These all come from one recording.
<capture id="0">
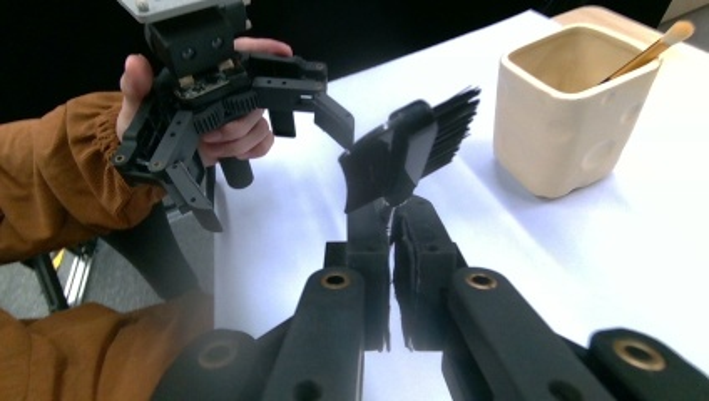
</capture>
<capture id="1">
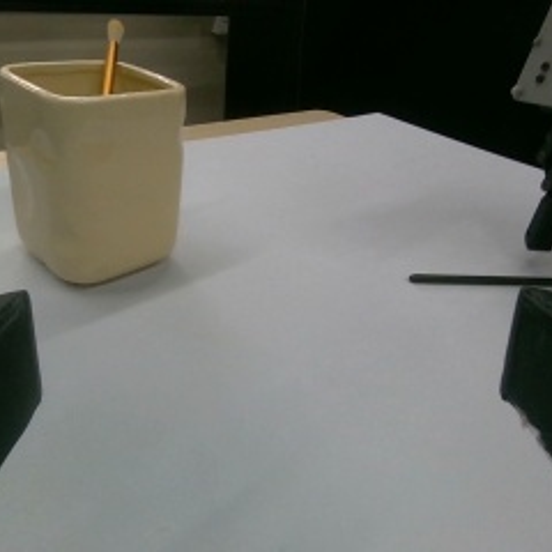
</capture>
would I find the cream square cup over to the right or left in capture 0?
right
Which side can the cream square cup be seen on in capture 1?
left
